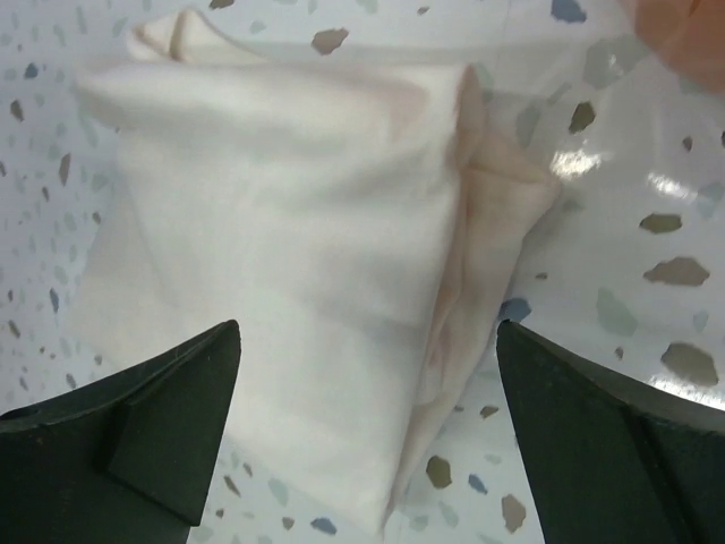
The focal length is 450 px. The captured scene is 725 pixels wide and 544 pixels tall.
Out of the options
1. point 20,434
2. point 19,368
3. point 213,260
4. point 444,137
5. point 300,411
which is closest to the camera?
point 20,434

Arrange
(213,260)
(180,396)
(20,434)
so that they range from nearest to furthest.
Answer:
(20,434) < (180,396) < (213,260)

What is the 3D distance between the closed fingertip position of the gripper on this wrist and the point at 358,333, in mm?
45

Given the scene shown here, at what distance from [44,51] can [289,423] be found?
333mm

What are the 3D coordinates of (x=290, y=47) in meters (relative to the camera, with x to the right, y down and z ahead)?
(-0.043, -0.123, 0.234)

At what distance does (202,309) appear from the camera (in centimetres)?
25.5

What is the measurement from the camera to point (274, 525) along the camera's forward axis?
0.995 feet

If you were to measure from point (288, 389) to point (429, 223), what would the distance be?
0.11 m

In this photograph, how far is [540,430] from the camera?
11.2 centimetres

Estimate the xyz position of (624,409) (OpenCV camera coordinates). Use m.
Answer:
(0.043, 0.022, 0.076)

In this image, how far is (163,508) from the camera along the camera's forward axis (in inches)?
3.73

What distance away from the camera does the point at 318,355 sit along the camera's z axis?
20.7 centimetres

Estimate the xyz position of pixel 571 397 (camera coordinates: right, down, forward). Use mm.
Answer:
(43, 25, 95)

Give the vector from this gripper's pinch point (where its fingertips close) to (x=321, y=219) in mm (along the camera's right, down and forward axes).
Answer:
(-20, -43, 42)

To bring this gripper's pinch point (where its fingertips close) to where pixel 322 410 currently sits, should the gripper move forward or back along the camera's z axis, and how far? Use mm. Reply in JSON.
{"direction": "forward", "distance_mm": 62}

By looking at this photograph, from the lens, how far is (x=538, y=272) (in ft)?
0.65

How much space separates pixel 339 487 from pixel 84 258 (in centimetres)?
27.7

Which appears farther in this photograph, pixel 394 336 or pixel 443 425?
pixel 443 425

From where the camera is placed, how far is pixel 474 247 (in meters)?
0.21

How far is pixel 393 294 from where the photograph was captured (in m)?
0.18

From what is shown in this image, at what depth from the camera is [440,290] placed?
0.18 metres

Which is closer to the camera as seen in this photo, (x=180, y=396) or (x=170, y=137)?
(x=180, y=396)

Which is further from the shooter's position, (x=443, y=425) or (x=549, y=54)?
(x=443, y=425)

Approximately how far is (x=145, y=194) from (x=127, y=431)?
21.5 centimetres

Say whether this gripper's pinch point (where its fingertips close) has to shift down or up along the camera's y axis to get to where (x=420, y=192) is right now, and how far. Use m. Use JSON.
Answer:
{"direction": "up", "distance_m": 0.049}

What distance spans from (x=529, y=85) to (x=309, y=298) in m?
0.13

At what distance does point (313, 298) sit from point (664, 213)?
0.15m
